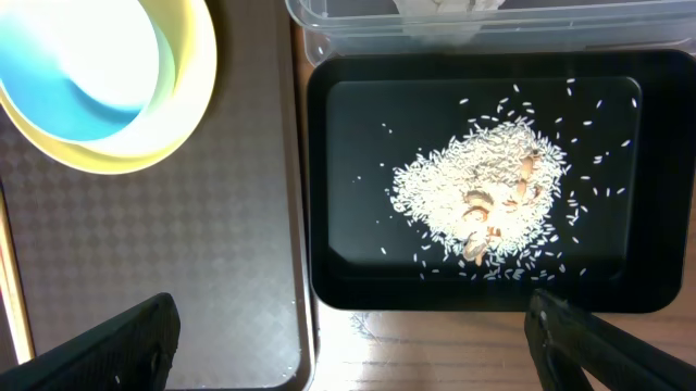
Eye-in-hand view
Operator: Measure the gap from the fingertips to the pale yellow plate at (179,16).
(A) 16.9 inches
(B) 5.0 inches
(C) 7.5 inches
(D) 11.3 inches
Robot: D
Operator: Determine how far the end effector tips are from the black tray at (402,91).
(A) 18.5 inches
(B) 4.4 inches
(C) 9.0 inches
Robot: C
